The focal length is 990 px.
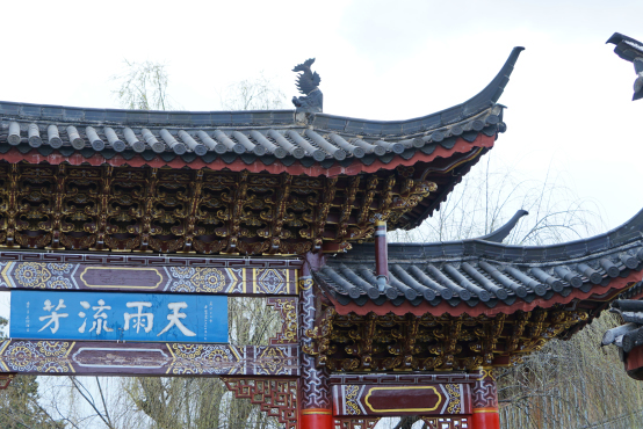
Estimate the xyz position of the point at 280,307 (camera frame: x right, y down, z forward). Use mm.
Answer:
(-404, 914, 9612)

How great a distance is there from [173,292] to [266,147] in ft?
5.35

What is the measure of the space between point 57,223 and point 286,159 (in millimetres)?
2202

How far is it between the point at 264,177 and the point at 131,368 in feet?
7.04

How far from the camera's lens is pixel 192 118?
10652mm

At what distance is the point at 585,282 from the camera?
29.3 ft

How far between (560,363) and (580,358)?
26cm

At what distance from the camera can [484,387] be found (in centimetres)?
970

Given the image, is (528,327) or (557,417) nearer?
(528,327)

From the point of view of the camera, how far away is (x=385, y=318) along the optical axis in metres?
9.14

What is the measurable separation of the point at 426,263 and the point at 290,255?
1546 mm

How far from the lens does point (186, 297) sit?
928cm

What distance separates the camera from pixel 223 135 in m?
10.1

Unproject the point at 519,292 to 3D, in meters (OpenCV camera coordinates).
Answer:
(1.77, 0.71, 8.97)

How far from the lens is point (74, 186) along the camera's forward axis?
889 centimetres

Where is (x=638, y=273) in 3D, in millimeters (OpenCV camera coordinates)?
(2773, 519, 8840)

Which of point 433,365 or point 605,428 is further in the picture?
point 605,428

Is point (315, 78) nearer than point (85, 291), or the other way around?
point (85, 291)

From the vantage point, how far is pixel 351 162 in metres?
9.12

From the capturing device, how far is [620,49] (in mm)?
7577

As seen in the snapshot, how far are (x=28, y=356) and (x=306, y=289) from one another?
271 cm
